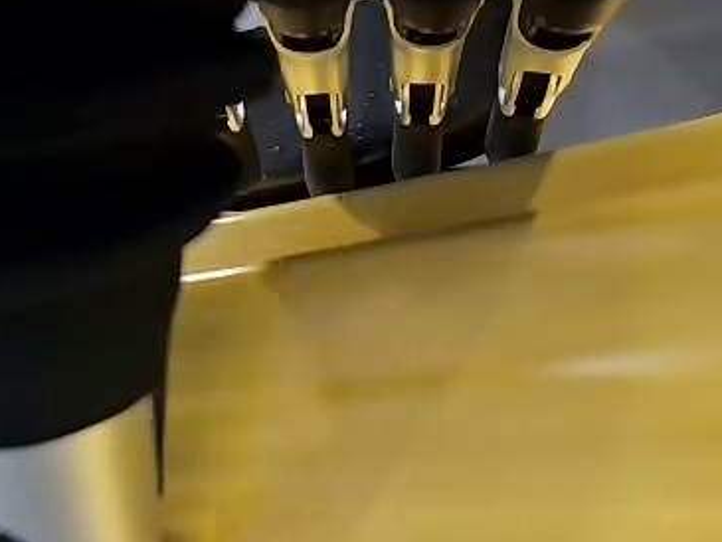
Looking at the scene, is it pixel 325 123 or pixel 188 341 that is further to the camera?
pixel 325 123

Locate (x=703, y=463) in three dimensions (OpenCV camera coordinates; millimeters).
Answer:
(39, 22, 71)

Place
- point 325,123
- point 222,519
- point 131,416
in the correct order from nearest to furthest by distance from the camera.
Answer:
point 131,416
point 222,519
point 325,123

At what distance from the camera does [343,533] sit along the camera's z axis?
0.276 ft

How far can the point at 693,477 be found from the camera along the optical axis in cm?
7.1

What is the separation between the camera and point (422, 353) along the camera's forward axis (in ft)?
0.28

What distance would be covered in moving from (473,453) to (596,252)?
0.03 metres

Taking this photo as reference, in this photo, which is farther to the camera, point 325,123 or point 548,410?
point 325,123

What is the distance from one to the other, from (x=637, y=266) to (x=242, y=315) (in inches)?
2.25

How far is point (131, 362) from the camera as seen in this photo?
0.06 metres

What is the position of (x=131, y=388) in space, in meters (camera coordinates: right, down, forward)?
(-0.024, 0.012, 0.064)

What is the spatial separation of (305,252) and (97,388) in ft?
0.14

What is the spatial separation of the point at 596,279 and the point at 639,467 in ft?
0.08

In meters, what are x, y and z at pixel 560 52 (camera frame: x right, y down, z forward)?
(0.033, -0.036, 0.105)

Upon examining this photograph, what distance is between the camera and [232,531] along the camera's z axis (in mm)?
89

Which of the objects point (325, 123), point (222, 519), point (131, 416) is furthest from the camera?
point (325, 123)

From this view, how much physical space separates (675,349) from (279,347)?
0.05 m

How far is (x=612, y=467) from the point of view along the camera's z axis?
7.4 cm

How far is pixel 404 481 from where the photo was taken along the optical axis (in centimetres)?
8.2

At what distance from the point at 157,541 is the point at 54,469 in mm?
22

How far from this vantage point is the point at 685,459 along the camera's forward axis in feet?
0.23

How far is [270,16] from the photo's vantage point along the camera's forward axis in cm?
9.4
